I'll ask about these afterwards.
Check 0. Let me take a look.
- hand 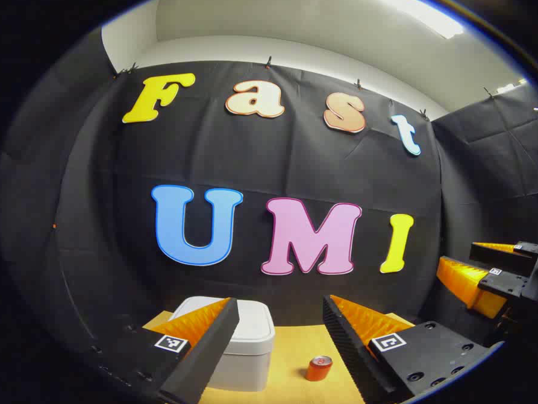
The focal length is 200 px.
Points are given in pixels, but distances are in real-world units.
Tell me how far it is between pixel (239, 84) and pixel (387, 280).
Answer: 1181 millimetres.
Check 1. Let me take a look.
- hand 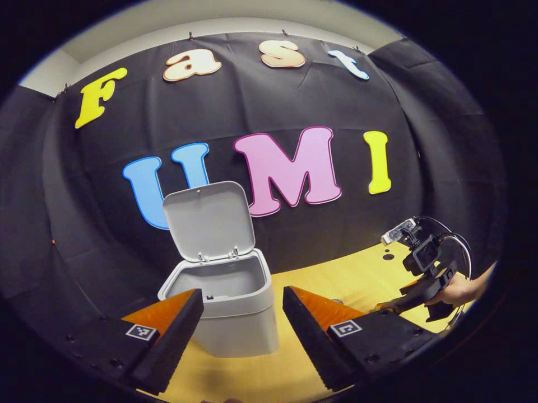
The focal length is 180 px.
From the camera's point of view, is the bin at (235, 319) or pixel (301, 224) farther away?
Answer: Pixel (301, 224).
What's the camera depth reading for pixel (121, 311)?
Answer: 478 millimetres.
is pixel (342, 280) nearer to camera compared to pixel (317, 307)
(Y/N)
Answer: N.
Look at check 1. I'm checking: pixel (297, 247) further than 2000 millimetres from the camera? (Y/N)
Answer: N.
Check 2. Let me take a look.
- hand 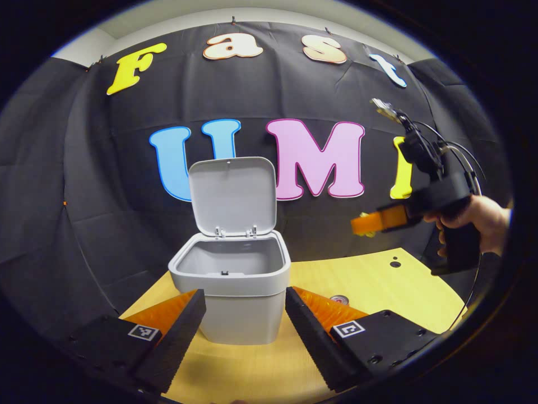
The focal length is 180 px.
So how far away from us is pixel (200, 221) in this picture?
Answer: 399 millimetres.
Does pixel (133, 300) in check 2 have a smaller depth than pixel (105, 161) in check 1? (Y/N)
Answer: N.
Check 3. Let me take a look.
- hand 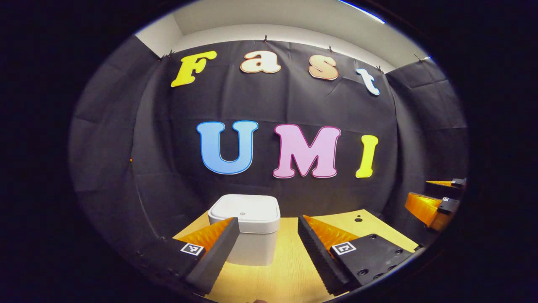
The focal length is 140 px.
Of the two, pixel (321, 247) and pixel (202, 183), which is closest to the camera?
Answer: Pixel (321, 247).
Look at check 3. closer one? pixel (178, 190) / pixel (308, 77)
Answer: Pixel (308, 77).
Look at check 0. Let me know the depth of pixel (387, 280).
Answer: 692 millimetres.
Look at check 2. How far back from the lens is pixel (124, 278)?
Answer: 594 millimetres.
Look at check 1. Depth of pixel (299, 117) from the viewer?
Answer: 568 millimetres.
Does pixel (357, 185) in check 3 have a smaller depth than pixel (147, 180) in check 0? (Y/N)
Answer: N.
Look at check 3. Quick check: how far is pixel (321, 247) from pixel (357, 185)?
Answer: 834 millimetres.
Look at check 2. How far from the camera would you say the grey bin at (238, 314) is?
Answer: 248 millimetres.
